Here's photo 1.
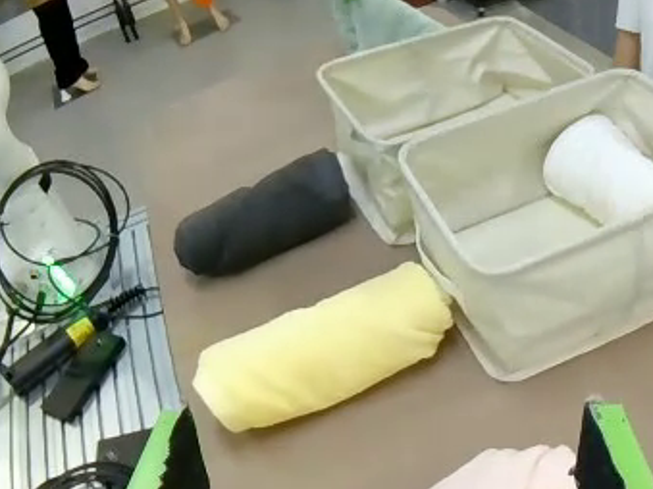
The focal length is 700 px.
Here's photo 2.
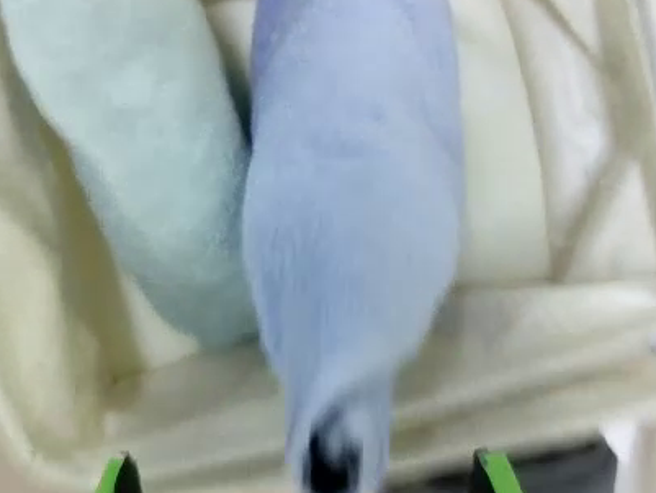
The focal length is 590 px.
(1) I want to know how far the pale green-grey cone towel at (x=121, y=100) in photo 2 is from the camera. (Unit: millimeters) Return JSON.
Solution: {"answer_mm": 184}
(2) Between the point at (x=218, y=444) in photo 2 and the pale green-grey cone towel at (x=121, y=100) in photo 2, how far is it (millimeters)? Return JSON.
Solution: {"answer_mm": 122}
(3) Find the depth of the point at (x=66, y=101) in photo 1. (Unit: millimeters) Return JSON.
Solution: {"answer_mm": 3503}
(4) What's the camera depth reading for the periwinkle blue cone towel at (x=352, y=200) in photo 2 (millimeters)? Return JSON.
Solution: {"answer_mm": 164}
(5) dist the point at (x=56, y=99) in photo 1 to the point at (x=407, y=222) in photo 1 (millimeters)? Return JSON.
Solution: {"answer_mm": 3295}
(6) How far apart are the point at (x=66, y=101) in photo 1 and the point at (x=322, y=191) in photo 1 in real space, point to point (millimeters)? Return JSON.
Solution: {"answer_mm": 3126}
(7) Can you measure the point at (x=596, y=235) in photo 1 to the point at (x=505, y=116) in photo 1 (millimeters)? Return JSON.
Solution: {"answer_mm": 221}
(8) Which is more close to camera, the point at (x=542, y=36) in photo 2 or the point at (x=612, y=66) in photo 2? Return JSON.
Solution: {"answer": "point at (x=612, y=66) in photo 2"}
